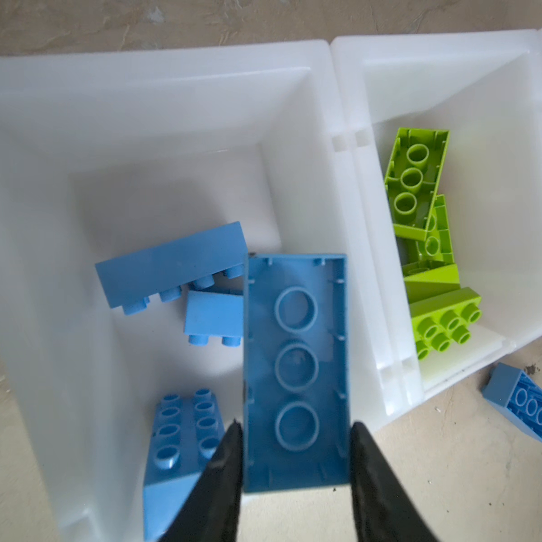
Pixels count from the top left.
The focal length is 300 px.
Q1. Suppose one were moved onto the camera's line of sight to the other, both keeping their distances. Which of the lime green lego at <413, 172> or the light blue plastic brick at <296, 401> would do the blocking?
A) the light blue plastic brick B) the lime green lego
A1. A)

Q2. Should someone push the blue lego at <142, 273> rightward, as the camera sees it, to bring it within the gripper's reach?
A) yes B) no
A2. A)

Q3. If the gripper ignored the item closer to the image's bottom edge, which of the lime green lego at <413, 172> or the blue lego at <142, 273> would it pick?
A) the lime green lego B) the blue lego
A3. A)

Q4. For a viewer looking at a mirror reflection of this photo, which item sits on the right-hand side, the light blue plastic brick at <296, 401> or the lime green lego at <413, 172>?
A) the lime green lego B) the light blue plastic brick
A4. B)

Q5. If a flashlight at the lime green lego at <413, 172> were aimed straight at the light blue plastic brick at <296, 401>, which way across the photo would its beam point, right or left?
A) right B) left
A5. B)

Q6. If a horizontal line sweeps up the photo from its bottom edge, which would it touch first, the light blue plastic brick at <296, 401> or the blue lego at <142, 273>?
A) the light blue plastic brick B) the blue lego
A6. A)

